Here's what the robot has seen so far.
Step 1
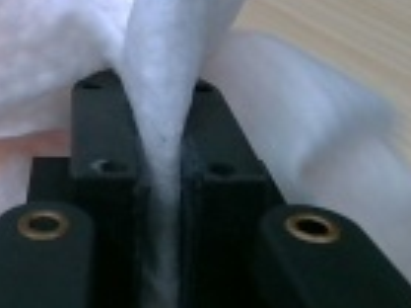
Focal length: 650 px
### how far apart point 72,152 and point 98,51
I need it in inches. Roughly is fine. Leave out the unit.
1

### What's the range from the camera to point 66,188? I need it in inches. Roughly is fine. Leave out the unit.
3

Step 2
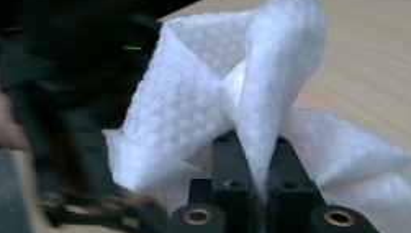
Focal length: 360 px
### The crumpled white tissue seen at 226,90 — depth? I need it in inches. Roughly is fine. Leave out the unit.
4

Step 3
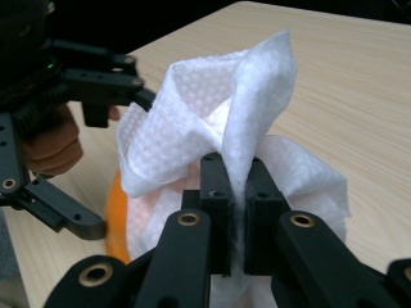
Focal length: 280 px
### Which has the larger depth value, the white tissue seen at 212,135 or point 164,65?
point 164,65

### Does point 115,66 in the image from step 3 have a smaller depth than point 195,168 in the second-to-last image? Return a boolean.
False

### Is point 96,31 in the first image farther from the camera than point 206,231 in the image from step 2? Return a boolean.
True

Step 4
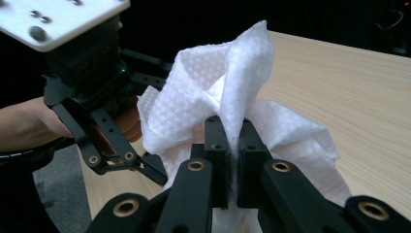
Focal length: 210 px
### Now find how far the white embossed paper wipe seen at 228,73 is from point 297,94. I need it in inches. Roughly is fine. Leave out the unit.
13

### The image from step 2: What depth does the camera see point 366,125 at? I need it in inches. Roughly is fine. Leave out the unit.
12

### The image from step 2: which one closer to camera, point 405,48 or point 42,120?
point 42,120

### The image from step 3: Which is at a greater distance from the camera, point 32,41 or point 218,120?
point 32,41

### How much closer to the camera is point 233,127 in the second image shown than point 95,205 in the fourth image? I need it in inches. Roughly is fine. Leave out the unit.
7

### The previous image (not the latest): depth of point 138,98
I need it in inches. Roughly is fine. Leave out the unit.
7

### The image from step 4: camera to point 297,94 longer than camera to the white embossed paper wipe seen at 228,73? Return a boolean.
True

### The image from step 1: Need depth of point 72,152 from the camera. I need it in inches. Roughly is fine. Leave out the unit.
3

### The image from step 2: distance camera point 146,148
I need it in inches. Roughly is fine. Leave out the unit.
4

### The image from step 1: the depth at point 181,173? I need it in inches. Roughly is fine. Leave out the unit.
3

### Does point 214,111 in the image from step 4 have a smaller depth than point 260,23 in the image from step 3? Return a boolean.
True

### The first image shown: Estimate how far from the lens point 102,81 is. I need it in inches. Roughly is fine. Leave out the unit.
4

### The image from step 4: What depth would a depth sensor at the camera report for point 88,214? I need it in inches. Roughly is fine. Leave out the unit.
40

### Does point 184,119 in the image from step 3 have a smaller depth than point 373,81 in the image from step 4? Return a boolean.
True

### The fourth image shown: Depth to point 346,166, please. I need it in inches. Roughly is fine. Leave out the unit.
10

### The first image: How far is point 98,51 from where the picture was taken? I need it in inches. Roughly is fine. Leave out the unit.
4

